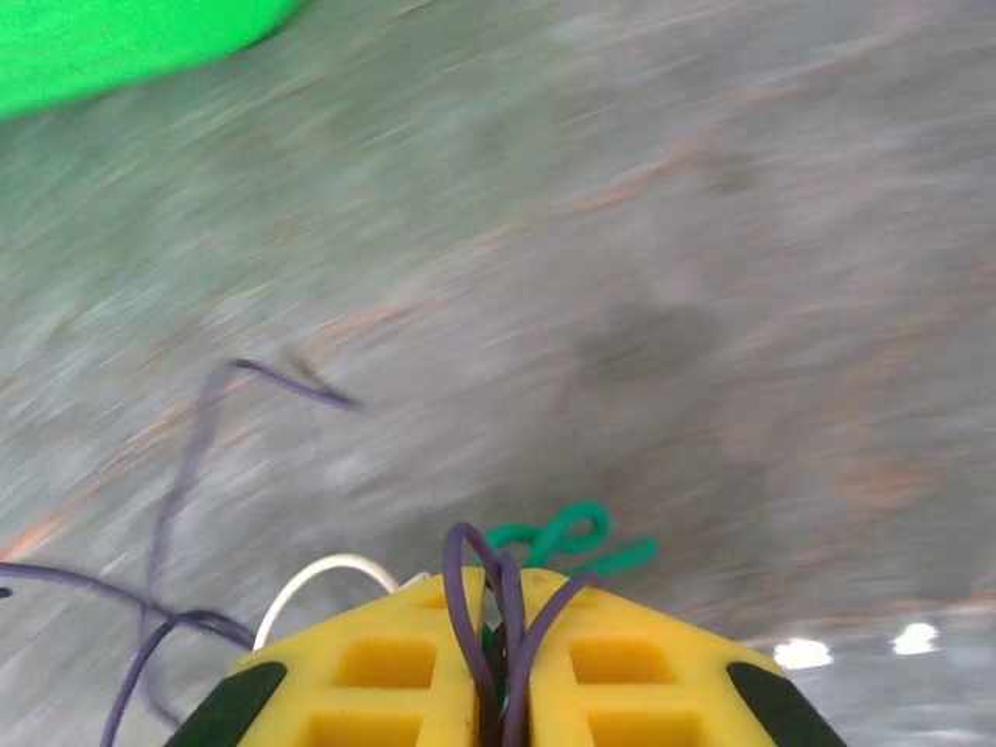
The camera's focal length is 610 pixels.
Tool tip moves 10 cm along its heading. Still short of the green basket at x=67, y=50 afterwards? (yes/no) no
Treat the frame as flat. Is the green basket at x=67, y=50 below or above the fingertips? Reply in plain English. The green basket at x=67, y=50 appears above the fingertips in the frame.
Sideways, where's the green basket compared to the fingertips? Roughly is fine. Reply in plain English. 8 cm to the left, approximately.
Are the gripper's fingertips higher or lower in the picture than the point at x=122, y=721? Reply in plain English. In the picture, the gripper's fingertips appear higher than the point at x=122, y=721.
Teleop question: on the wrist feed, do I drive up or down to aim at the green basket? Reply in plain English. Go up to aim at the green basket.
